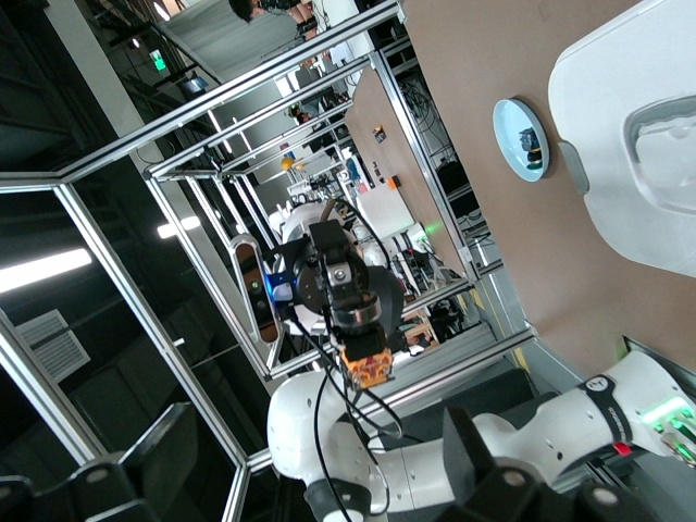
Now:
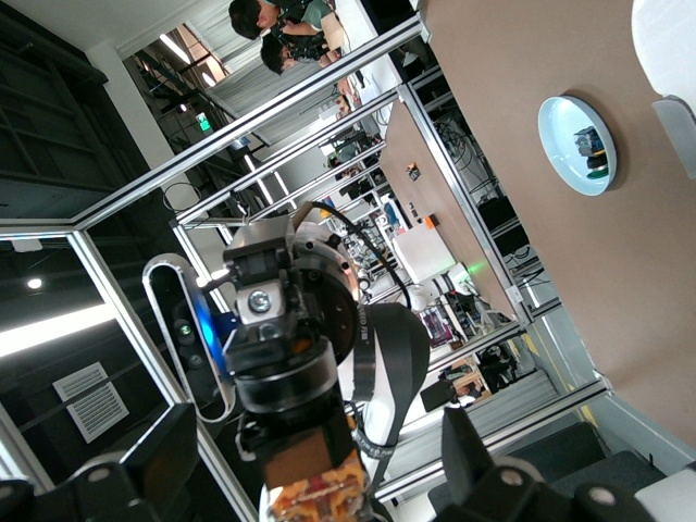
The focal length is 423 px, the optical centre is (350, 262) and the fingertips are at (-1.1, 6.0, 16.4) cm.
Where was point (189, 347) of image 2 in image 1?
[257, 296]
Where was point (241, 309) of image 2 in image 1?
[331, 278]
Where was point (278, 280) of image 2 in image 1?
[347, 262]
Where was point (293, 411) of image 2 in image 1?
[361, 327]
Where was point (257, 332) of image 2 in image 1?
[341, 290]
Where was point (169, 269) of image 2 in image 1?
[247, 245]
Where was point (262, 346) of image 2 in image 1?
[348, 297]
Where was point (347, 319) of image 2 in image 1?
[363, 279]
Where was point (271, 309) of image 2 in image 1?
[345, 278]
